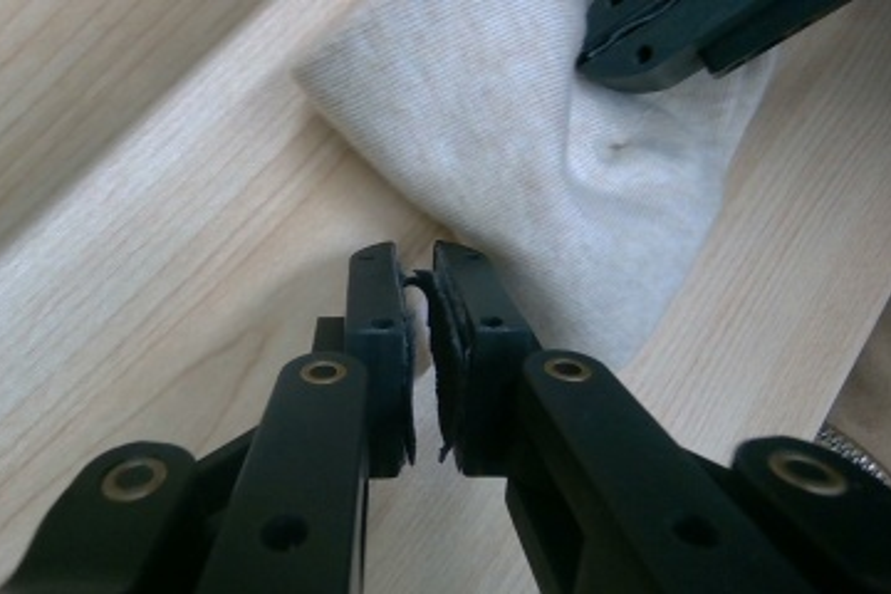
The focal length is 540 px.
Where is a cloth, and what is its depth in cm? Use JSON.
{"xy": [568, 172], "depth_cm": 8.7}
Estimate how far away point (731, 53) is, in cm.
9.4
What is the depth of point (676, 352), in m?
0.13
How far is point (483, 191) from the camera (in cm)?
8.7
